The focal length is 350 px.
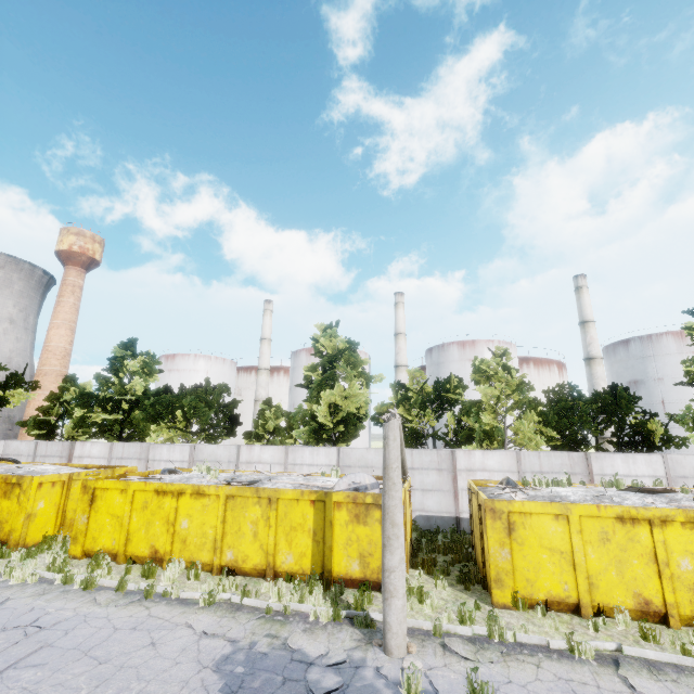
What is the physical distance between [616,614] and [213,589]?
10.0 meters

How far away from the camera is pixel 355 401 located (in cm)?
1884

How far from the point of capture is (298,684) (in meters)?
6.17

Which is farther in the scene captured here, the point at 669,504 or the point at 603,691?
the point at 669,504

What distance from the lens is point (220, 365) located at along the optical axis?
59688mm

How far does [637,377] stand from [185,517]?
53320 mm

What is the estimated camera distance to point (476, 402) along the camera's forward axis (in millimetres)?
19422

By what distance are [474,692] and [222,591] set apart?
22.1 feet

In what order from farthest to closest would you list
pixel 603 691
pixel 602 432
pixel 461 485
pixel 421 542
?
pixel 602 432
pixel 461 485
pixel 421 542
pixel 603 691

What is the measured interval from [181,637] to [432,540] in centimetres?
1000

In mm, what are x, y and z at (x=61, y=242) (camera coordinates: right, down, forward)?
(-54244, -19865, 65875)

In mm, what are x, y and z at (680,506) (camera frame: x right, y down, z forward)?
(9054, 4343, 9422)

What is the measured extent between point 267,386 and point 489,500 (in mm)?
45890

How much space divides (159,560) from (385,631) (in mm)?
8320

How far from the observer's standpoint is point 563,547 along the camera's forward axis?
29.8 ft

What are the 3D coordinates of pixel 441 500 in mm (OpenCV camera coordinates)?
(4512, 7296, 16500)

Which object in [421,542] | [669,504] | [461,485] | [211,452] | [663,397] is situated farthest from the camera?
[663,397]

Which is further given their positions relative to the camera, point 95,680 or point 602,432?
point 602,432

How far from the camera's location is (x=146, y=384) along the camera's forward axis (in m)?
27.3

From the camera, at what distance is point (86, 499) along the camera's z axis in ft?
41.3

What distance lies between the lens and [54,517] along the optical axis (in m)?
14.1

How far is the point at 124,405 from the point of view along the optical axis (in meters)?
25.8

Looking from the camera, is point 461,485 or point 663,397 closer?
point 461,485
